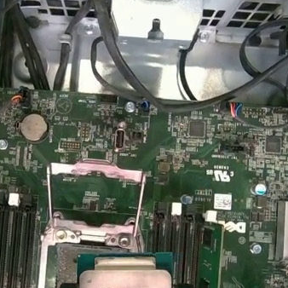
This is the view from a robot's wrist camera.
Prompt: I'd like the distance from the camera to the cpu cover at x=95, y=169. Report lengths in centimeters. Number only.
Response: 24.8

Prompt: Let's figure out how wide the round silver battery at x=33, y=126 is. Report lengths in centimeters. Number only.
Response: 2.3

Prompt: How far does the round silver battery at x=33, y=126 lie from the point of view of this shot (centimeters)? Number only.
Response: 25.2

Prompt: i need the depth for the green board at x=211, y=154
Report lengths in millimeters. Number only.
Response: 254

